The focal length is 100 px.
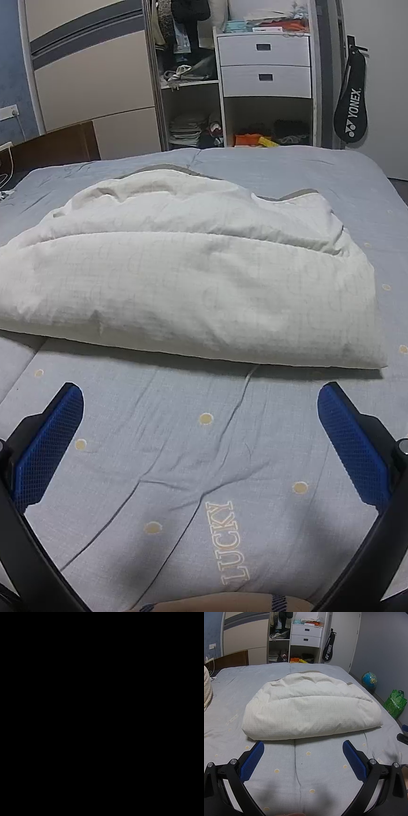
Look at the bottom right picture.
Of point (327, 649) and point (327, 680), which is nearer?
point (327, 680)

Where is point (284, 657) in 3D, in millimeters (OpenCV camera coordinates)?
(-418, -1084, 1613)

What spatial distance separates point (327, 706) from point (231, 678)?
872 mm

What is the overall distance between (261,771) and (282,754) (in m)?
0.077

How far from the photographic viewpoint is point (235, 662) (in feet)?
2.748

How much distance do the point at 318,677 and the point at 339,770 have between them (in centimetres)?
33.5

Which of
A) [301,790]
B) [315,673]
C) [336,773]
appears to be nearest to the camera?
[301,790]

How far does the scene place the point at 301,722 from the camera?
0.254 meters

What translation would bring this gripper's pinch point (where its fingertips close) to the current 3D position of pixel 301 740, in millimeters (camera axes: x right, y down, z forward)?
(-12, 45, 157)

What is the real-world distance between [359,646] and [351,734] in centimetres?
245.2

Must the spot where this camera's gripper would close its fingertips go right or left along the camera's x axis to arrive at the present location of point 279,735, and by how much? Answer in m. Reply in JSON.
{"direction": "left", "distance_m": 0.068}

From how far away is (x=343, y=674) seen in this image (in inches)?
35.16

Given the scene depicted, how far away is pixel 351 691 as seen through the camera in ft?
1.102

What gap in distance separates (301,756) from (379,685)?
193.5 cm

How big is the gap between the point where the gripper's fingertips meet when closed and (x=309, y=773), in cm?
14.0

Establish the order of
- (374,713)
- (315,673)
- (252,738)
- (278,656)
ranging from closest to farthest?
(252,738) < (374,713) < (315,673) < (278,656)

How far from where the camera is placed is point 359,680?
6.303ft

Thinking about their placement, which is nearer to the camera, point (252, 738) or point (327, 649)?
point (252, 738)

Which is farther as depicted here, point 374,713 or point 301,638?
point 301,638

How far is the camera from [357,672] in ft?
6.504

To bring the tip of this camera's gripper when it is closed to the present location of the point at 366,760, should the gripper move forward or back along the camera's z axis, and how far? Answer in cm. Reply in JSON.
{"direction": "back", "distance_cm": 6.2}

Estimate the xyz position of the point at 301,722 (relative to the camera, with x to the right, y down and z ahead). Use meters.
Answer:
(-0.012, 0.021, 0.255)

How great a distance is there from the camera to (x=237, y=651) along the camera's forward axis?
3.523 ft

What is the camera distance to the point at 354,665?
202.3 cm

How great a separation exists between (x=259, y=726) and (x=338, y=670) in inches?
40.48

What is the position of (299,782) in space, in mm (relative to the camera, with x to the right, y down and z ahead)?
(-16, 166, 192)

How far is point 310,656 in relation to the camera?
1.808 meters
